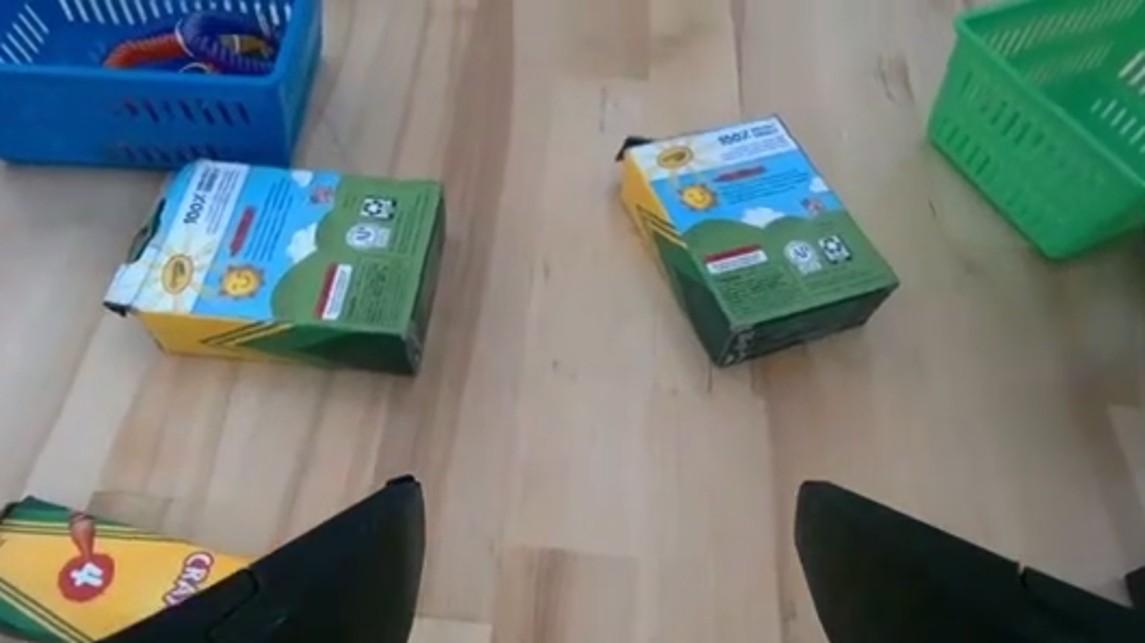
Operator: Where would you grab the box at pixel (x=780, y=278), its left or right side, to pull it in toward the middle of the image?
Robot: left
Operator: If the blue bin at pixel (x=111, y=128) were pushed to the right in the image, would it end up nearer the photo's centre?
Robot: yes
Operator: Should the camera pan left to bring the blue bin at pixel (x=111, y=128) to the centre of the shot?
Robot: yes
